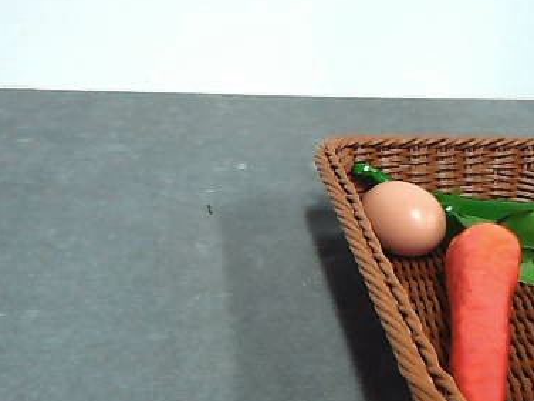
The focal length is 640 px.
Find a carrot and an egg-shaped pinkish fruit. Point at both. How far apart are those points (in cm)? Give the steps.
Carrot: at (483, 313), depth ≈ 30.6 cm
Egg-shaped pinkish fruit: at (404, 216), depth ≈ 39.0 cm
Difference across the image ≈ 6.0 cm
Depth difference = 39.0 - 30.6 = 8.4 cm
Distance = √(difference across the image² + depth difference²) = √(6.0² + 8.4²) = 10.3 cm
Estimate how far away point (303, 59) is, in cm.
71.6
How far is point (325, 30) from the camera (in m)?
0.702
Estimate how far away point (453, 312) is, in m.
0.319
